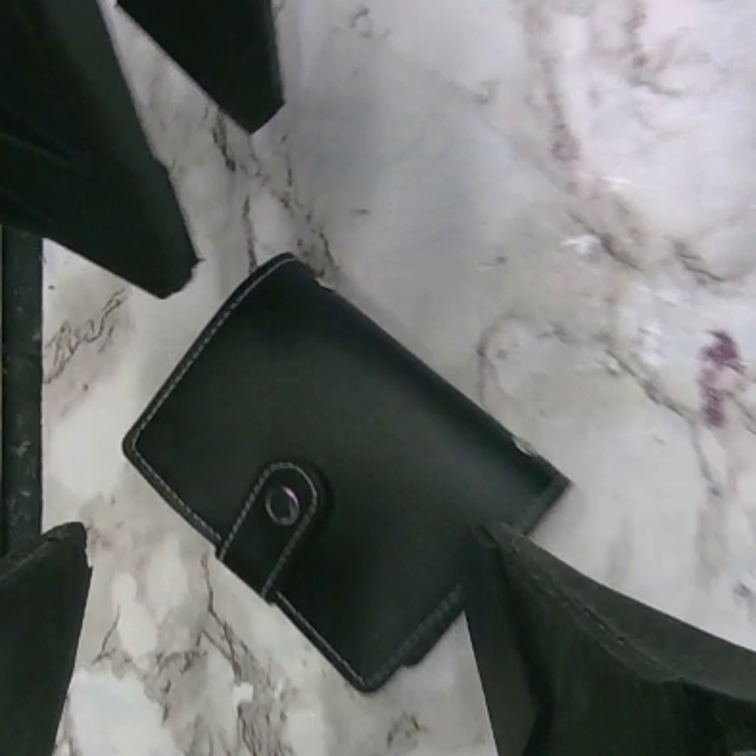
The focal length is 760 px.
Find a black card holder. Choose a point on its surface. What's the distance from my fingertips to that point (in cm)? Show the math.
Where the fingertips would meet: pixel (277, 541), depth ≈ 14.9 cm
Black card holder: pixel (332, 467), depth ≈ 20.3 cm
Ahead = object depth − fingertip depth = 20.3 − 14.9 = 5.4 cm
Right of the fingertips ≈ 1.3 cm
Down from the fingertips ≈ -1.3 cm
Total distance = √(ahead² + right² + down²) = √(5.4² + 1.3² + (-1.3)²) = 5.7 cm
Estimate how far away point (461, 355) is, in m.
0.216
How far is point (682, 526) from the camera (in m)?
0.198
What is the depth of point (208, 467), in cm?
21.5
